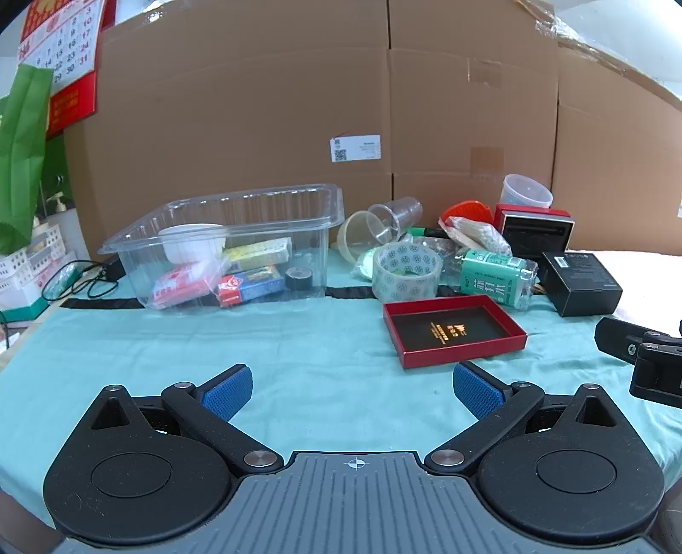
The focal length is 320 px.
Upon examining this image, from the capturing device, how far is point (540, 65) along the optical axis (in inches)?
16.06

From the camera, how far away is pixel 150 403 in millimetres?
82

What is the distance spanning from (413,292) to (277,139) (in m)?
0.323

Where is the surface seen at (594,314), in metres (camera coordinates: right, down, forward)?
(0.334, 0.035, 0.351)

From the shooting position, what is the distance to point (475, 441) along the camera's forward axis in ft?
0.214

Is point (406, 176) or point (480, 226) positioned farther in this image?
point (406, 176)

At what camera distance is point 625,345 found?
0.119 metres

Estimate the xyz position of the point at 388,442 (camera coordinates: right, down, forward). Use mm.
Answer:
(26, 117, 224)

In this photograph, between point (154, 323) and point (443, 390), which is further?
point (154, 323)

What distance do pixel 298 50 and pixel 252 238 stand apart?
0.324 metres

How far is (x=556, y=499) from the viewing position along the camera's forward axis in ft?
0.133

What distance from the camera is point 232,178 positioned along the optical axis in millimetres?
488

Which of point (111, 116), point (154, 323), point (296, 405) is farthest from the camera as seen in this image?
point (111, 116)

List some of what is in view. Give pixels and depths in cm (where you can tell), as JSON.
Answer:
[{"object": "black box", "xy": [582, 281], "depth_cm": 35.0}, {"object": "green-labelled bottle", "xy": [496, 277], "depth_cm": 37.1}, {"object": "shallow red box", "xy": [454, 330], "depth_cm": 34.4}, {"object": "clear plastic bin", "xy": [239, 212]}, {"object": "clear tape roll", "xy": [406, 272]}]

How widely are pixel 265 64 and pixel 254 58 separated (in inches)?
0.94

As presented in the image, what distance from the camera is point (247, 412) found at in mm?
250

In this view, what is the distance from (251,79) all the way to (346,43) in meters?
0.161

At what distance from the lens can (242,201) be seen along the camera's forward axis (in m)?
0.493
